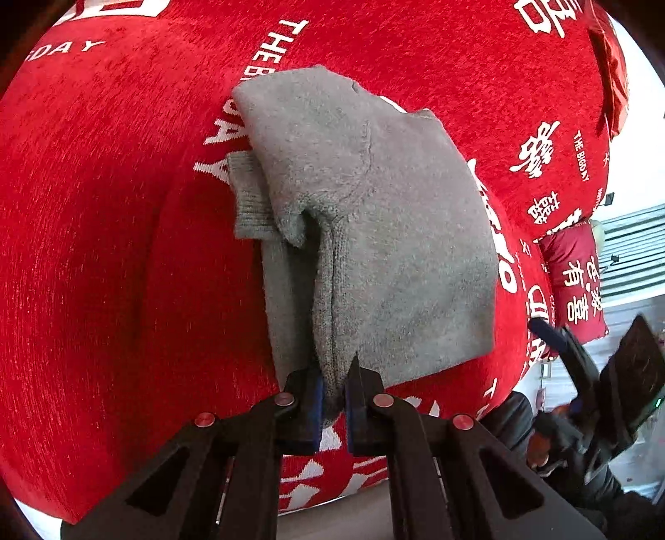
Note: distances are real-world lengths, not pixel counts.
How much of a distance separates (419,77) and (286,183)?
0.34 metres

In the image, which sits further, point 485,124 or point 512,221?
point 512,221

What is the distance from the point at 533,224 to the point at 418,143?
0.86 meters

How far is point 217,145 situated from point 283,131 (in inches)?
2.48

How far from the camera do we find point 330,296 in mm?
111

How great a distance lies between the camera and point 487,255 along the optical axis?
0.624 feet

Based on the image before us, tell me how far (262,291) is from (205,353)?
4.7 centimetres

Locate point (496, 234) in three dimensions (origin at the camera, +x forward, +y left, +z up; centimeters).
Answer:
(40.7, -30.1, 9.2)

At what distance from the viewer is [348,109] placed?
157 mm

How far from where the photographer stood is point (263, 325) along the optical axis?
5.40 inches

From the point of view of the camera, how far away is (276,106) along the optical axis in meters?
0.13

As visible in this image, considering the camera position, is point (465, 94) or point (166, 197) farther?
point (465, 94)

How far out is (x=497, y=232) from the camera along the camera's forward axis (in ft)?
1.38

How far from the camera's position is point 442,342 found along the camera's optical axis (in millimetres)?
184

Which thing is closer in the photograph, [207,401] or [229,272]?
[207,401]

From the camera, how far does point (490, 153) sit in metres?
0.42

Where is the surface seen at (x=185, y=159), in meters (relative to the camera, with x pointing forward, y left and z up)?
(0.137, 0.100, 0.084)

